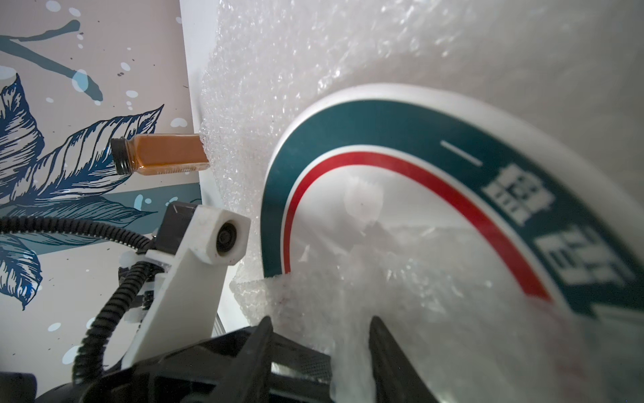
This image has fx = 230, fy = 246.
(1) The teal-and-red-banded plate at <383, 125>, left or right of the fingertips, and how much? Round it.
Solution: 2 centimetres right
(2) How much more must the gripper move forward for its fingers to be level with the teal-and-red-banded plate at <383, 125>? Round it.
Solution: 2 centimetres
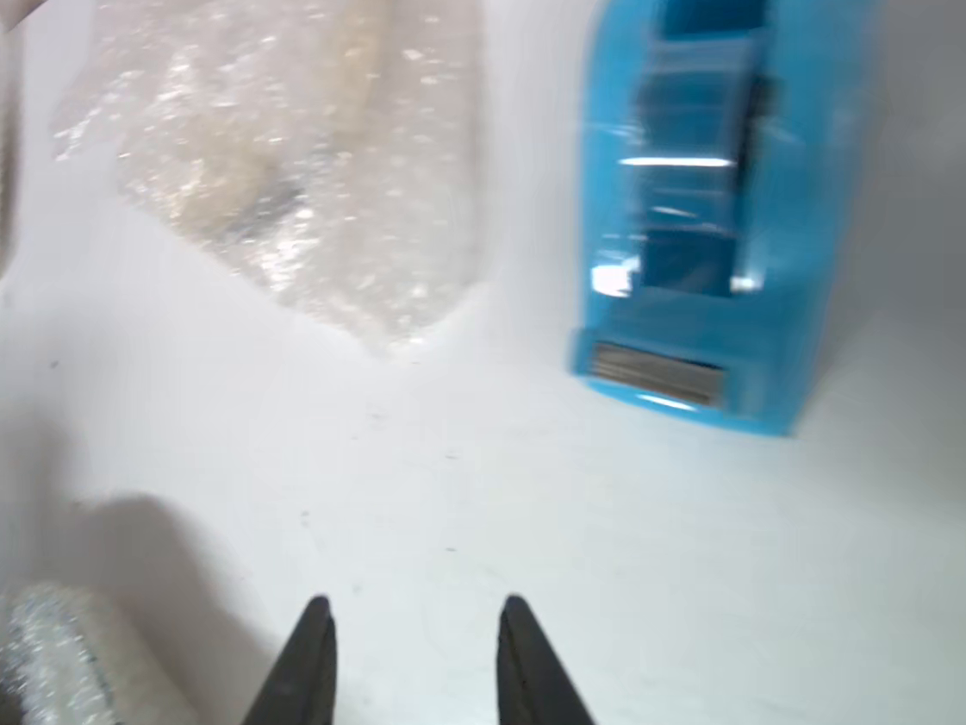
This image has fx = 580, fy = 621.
(3) The blue tape dispenser, left or right of the fingertips, and how much? Round it.
Solution: 6 centimetres right
(4) How much more must the gripper move forward for its fingers to be level with the blue tape dispenser? Round it.
Solution: 5 centimetres
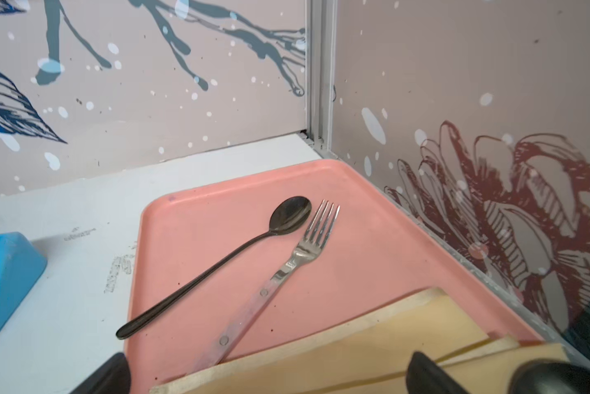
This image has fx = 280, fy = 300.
(5) The fork at <288, 267>, left or right of the fingertips, and how much? Round it.
Solution: 2 centimetres right
(6) How much more must the gripper move forward for its fingers to be level with the beige napkin at <345, 366>? Round it.
Solution: 6 centimetres
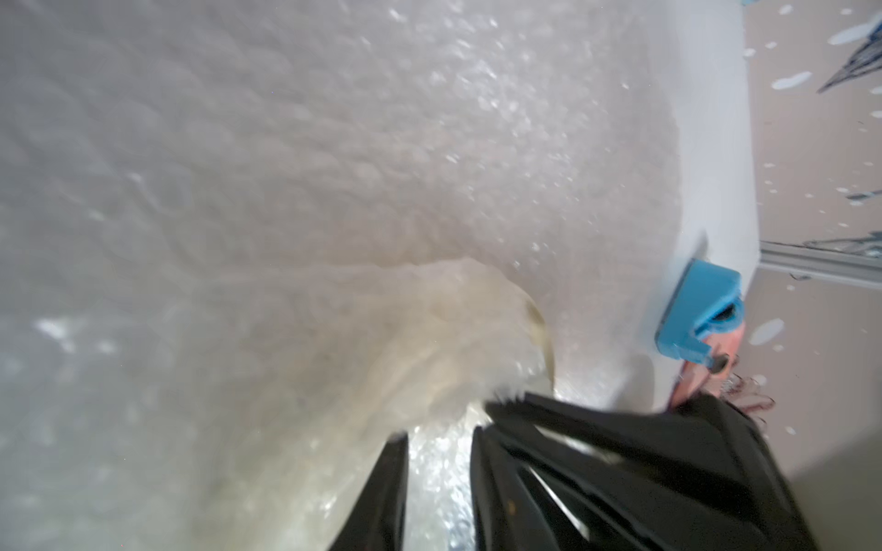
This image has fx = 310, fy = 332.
(7) The blue tape dispenser at <697, 311>, left or right of the fingertips, and how much? Round it.
Solution: 26 centimetres right
(8) How much more must the gripper move forward for its fingers to be level with the blue tape dispenser at <697, 311>? Round it.
Solution: 20 centimetres
